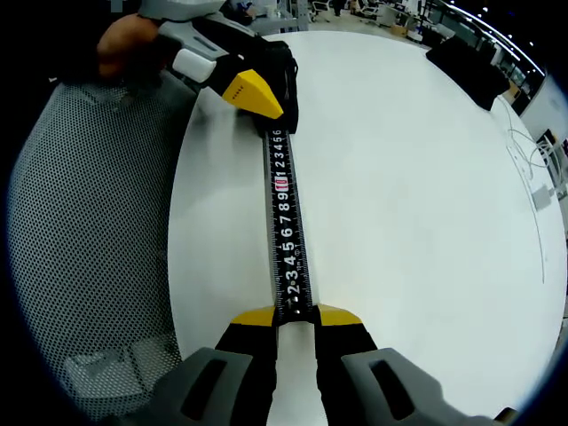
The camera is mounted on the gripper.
(1) What's the camera's distance to pixel (273,215)? I need it in cm.
Solution: 13.4 cm
(2) I'm wondering how far pixel (274,96) is from pixel (404,136). I need it in cm.
Solution: 14.6 cm
(3) Going by depth from the camera, is pixel (286,201) the nearer one relative to pixel (349,316)?
Solution: no
(4) Is distance camera to pixel (274,96) smaller than 7.6 cm?
Solution: no
